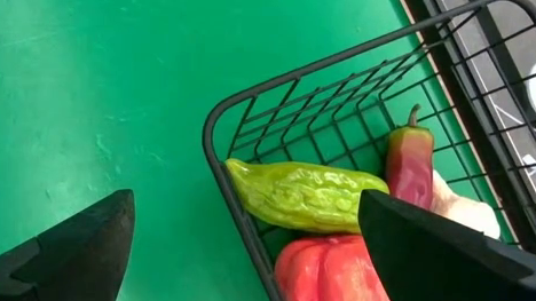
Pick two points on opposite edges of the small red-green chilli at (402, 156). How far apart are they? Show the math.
Actual size: about 3.2 cm
Edge pixels: (387, 156), (431, 156)
Size in the image = 431 - 387 = 44 px
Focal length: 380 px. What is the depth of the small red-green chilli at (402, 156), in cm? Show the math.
Distance from the camera = focal length * actual size / size in the image = 380 * 3.2 / 44 = 27.6 cm
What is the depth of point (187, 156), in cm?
30.0
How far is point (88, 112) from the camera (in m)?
0.293
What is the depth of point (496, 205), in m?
0.339
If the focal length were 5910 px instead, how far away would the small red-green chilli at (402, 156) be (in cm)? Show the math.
Distance from the camera = focal length * actual size / size in the image = 5910 * 3.2 / 44 = 429.8 cm
